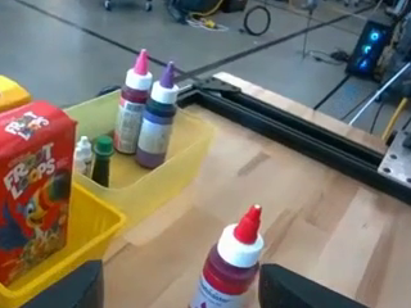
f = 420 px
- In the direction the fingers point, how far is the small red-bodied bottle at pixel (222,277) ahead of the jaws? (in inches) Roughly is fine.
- 6 in along the approach axis.
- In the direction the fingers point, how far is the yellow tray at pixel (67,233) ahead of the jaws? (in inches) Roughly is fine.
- 9 in along the approach axis.
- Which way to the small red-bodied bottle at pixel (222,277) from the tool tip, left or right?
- Pretty sure it's right.
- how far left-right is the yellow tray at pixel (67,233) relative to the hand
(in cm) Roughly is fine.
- 8 cm left, more or less.
